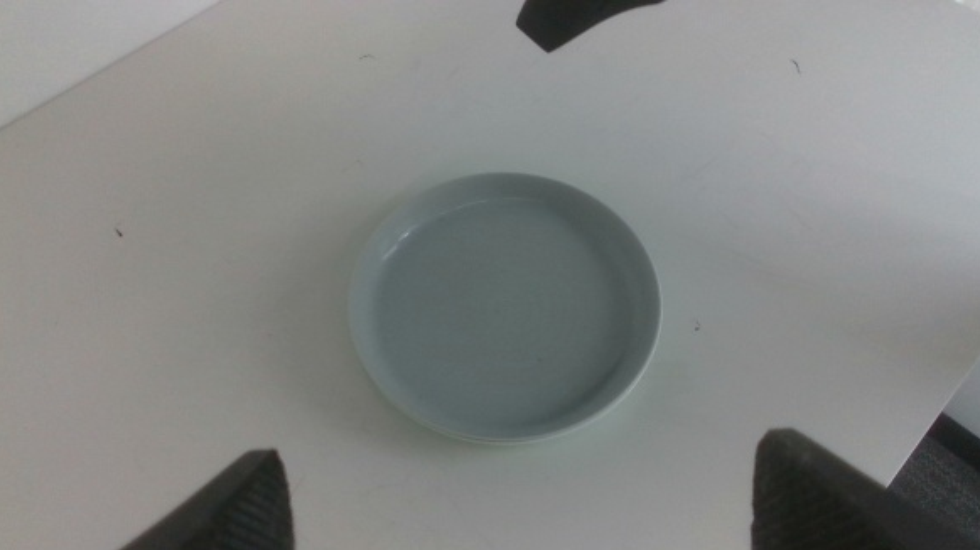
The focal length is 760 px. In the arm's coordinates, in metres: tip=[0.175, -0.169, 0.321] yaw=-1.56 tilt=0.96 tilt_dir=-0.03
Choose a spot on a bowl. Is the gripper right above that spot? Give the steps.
Bowl: at (506, 307)
Where the gripper would land: below the image
Offset right in the image ~ 0.010 m
Offset up in the image ~ 0.229 m
Image right, in the arm's axes = (cos(yaw), sin(yaw)) = (cos(-1.56), sin(-1.56)) = (0.011, -1.000)
Image up, in the arm's axes = (-sin(yaw), cos(yaw)) = (1.000, 0.011)
Move = offset right * image right + offset up * image up = 0.010 * (0.011, -1.000) + 0.229 * (1.000, 0.011) = (0.229, -0.007) m
Goal = tip + move = (0.175, -0.169) + (0.229, -0.007) = (0.404, -0.176) m
Length of the move = sqrt(0.229**2 + (-0.007)**2) = 0.229 m
Lined up (within 0.02 m)? 0.229 >= 0.02, so no
